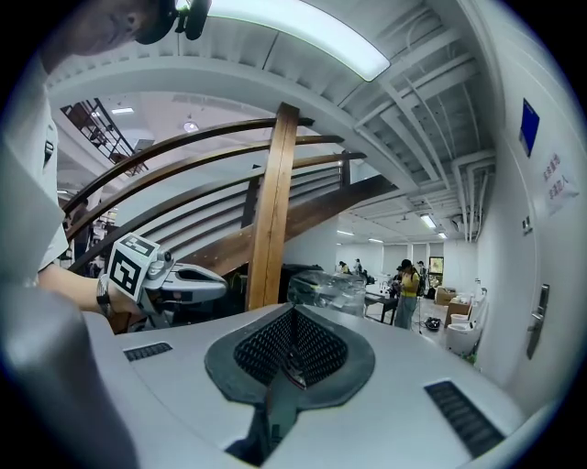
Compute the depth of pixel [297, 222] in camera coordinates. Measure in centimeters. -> Estimated at 96.6 centimeters.
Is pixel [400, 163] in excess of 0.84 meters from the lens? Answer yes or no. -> yes
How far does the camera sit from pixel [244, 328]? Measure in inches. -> Its depth is about 2.6 inches.
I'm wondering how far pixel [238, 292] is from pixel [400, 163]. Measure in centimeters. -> Close to 237.7 centimeters.
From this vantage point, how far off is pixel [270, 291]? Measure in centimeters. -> I'd say 68.8 centimeters.
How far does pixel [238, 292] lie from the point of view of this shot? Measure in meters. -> I'd say 1.142 meters.
